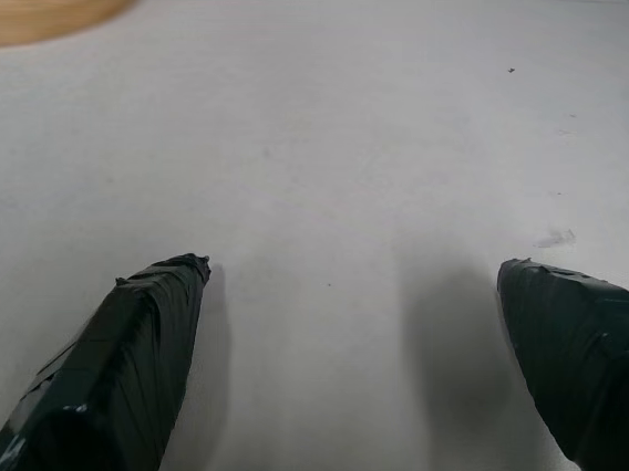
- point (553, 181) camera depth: 147 mm.
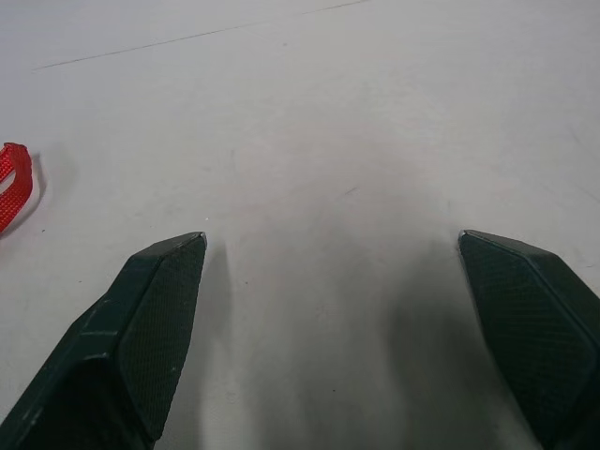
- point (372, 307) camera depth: 97 mm.
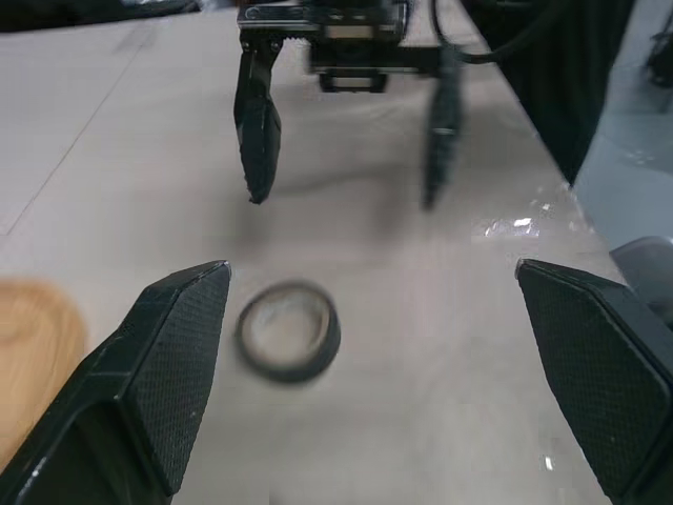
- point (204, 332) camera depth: 85 mm.
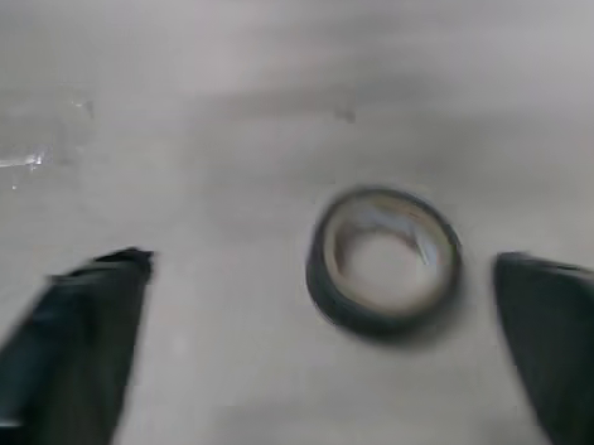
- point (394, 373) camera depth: 141 mm.
